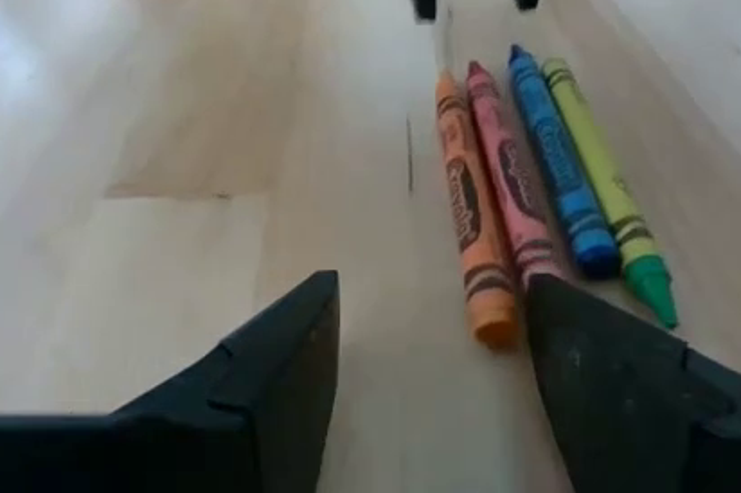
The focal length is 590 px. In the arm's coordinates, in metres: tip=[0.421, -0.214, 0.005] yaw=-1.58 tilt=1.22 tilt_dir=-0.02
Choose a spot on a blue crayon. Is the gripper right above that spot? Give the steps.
Blue crayon: pixel (576, 202)
Where the gripper would land: (433, 322)
Offset right in the picture ≈ 0.032 m
Offset up in the picture ≈ 0.025 m
Picture right, in the arm's axes = (cos(yaw), sin(yaw)) = (cos(-1.58), sin(-1.58)) = (-0.009, -1.000)
Picture up, in the arm's axes = (-sin(yaw), cos(yaw)) = (1.000, -0.009)
Move = offset right × picture right + offset up × picture up = 0.032 × (-0.009, -1.000) + 0.025 × (1.000, -0.009) = (0.025, -0.032) m
Goal = tip + move = (0.421, -0.214) + (0.025, -0.032) = (0.446, -0.246) m
Length of the move = √(0.025² + (-0.032)²) = 0.041 m
Lined up (within 0.02 m)? 0.041 ≥ 0.02, so no
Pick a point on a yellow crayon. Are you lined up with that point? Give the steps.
Yellow crayon: pixel (642, 265)
Where the gripper would land: (433, 322)
Offset right in the picture ≈ 0.041 m
Offset up in the picture ≈ 0.007 m
Picture right, in the arm's axes = (cos(yaw), sin(yaw)) = (cos(-1.58), sin(-1.58)) = (-0.009, -1.000)
Picture up, in the arm's axes = (-sin(yaw), cos(yaw)) = (1.000, -0.009)
Move = offset right × picture right + offset up × picture up = 0.041 × (-0.009, -1.000) + 0.007 × (1.000, -0.009) = (0.007, -0.041) m
Goal = tip + move = (0.421, -0.214) + (0.007, -0.041) = (0.428, -0.255) m
Length of the move = √(0.007² + (-0.041)²) = 0.042 m
Lined up (within 0.02 m)? 0.042 ≥ 0.02, so no
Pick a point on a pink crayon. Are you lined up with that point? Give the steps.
Pink crayon: pixel (531, 243)
Where the gripper would land: (433, 322)
Offset right in the picture ≈ 0.021 m
Offset up in the picture ≈ 0.015 m
Picture right, in the arm's axes = (cos(yaw), sin(yaw)) = (cos(-1.58), sin(-1.58)) = (-0.009, -1.000)
Picture up, in the arm's axes = (-sin(yaw), cos(yaw)) = (1.000, -0.009)
Move = offset right × picture right + offset up × picture up = 0.021 × (-0.009, -1.000) + 0.015 × (1.000, -0.009) = (0.015, -0.021) m
Goal = tip + move = (0.421, -0.214) + (0.015, -0.021) = (0.436, -0.235) m
Length of the move = √(0.015² + (-0.021)²) = 0.026 m
Lined up (within 0.02 m)? 0.026 ≥ 0.02, so no
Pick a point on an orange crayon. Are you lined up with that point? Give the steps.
Orange crayon: pixel (491, 308)
Where the gripper would land: (433, 322)
Offset right in the picture ≈ 0.010 m
Offset up in the picture ≈ -0.002 m
Picture right, in the arm's axes = (cos(yaw), sin(yaw)) = (cos(-1.58), sin(-1.58)) = (-0.009, -1.000)
Picture up, in the arm's axes = (-sin(yaw), cos(yaw)) = (1.000, -0.009)
Move = offset right × picture right + offset up × picture up = 0.010 × (-0.009, -1.000) + (-0.002) × (1.000, -0.009) = (-0.002, -0.010) m
Goal = tip + move = (0.421, -0.214) + (-0.002, -0.010) = (0.419, -0.224) m
Length of the move = √((-0.002)² + (-0.010)²) = 0.010 m
Lined up (within 0.02 m)? 0.010 < 0.02, so yes
